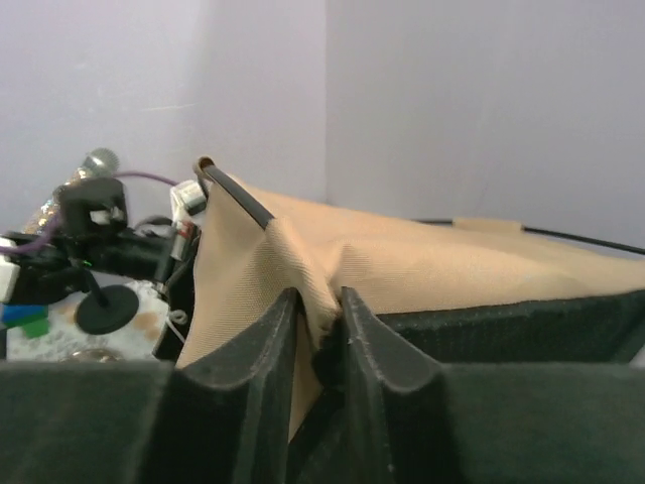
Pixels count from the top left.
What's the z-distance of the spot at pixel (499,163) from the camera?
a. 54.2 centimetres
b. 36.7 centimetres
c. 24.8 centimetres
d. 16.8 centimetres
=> a. 54.2 centimetres
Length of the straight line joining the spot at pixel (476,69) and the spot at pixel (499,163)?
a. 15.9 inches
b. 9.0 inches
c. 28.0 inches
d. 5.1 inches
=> d. 5.1 inches
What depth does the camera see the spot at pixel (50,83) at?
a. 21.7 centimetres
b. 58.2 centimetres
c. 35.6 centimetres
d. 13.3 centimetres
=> b. 58.2 centimetres
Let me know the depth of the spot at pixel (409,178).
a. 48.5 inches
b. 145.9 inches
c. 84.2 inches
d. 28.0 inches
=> d. 28.0 inches
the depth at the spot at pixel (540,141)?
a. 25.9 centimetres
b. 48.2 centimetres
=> b. 48.2 centimetres
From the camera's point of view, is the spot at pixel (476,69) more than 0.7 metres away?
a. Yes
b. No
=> b. No
